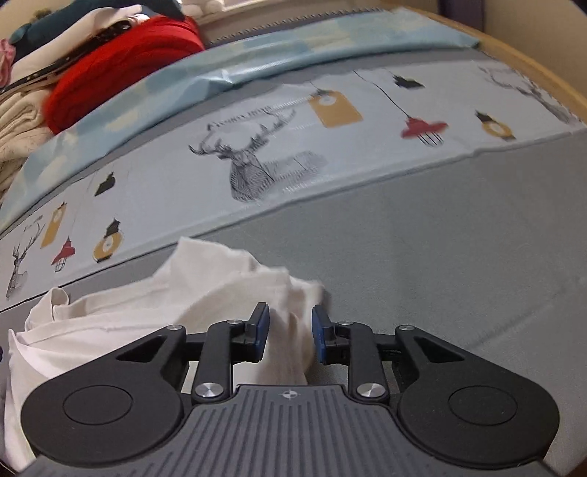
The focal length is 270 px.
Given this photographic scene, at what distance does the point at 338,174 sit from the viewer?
302 mm

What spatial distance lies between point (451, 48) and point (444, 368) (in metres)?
0.80

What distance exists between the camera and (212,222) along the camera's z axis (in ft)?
0.99

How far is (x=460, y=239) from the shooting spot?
22.2 centimetres

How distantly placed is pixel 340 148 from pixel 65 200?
1.974ft

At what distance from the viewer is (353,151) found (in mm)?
320

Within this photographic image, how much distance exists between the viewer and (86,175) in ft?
1.65

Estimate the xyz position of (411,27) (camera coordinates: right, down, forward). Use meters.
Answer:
(0.350, -0.637, 0.547)

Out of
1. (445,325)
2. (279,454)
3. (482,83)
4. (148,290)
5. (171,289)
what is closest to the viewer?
(279,454)

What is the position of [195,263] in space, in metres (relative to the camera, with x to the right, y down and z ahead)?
(-0.081, 0.014, 0.224)

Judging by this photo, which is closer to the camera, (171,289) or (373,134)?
(171,289)

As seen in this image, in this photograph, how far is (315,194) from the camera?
0.29m

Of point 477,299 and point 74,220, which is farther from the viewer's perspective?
point 74,220

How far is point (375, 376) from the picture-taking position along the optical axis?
63 millimetres

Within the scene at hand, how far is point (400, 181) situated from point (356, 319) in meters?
0.16

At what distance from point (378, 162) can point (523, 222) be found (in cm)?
18.3

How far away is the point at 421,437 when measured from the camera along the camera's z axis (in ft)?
0.13

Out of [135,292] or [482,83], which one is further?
[482,83]

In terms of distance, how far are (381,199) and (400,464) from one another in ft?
0.85

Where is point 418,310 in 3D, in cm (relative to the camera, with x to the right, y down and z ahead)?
(10.1, 5.0, 19.8)

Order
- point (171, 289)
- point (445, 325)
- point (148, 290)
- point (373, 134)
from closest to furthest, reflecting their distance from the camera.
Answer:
1. point (445, 325)
2. point (171, 289)
3. point (148, 290)
4. point (373, 134)

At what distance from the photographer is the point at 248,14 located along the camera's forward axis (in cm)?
84.6

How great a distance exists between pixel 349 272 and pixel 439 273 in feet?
0.26
